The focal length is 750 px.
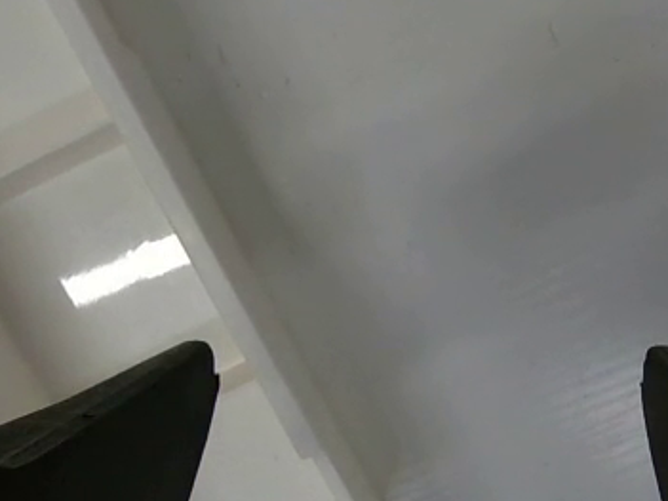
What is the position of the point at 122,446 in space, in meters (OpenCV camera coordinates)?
(-0.031, 0.029, 0.115)

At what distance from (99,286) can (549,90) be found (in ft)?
0.55

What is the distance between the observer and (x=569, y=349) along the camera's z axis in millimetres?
264

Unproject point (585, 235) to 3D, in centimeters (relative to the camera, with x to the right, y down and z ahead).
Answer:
(9.0, -0.6, 25.9)

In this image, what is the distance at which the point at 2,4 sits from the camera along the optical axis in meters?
0.26

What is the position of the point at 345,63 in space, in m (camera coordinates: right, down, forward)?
(0.004, -0.063, 0.259)

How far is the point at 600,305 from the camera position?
26.1 cm

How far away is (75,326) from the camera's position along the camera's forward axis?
272mm

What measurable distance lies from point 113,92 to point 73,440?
0.12 m

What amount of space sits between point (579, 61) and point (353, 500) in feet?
0.54

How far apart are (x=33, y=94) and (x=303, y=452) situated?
5.85 inches

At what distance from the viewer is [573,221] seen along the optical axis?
0.849ft

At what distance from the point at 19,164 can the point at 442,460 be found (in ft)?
0.58

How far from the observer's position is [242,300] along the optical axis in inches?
8.29

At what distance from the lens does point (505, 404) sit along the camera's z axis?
0.27 m

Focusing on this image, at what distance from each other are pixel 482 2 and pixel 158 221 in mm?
133

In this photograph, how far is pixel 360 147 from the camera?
26.1 centimetres

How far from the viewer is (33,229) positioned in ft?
0.88
